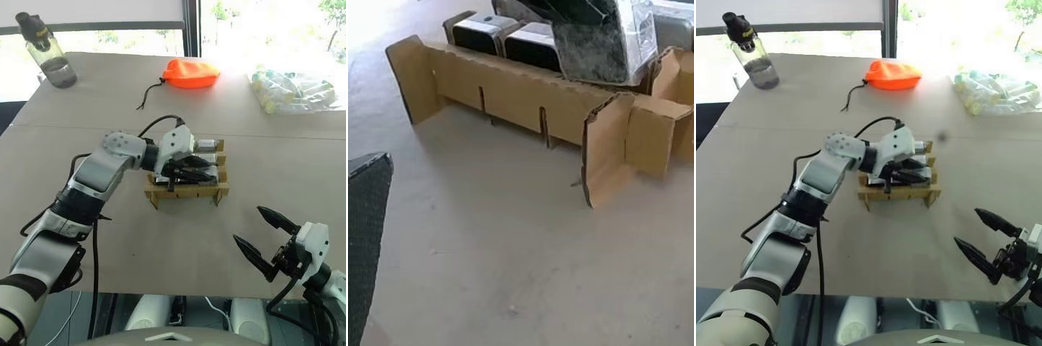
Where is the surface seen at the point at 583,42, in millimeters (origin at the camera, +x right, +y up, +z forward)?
(28, 58, 202)

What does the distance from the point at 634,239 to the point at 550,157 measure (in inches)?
2.70

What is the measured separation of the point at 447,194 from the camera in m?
0.224

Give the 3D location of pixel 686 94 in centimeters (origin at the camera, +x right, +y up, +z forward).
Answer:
(8.0, 3.8, 22.4)

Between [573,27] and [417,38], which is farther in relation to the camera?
[417,38]

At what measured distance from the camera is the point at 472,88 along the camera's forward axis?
0.877 feet

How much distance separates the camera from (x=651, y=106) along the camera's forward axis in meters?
0.194

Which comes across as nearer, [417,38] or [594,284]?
[594,284]

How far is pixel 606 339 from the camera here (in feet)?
0.508

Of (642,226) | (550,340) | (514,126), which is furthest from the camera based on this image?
(514,126)

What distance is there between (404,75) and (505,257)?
133mm

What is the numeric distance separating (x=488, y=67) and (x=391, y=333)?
14.4cm

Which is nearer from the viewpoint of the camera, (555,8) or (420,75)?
(555,8)

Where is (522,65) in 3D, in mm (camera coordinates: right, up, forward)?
(1, 59, 248)

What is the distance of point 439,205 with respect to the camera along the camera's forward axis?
0.219 m

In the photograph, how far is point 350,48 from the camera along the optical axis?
397 mm

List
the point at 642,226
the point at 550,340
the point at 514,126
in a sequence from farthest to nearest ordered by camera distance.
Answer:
the point at 514,126 > the point at 642,226 > the point at 550,340

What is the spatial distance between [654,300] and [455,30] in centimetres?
19.1

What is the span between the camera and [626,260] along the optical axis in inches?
7.05

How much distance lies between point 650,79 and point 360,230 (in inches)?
6.25

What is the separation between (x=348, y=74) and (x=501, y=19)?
14.9cm

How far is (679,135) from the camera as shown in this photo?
20.2 cm

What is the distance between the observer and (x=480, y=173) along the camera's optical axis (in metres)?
0.235
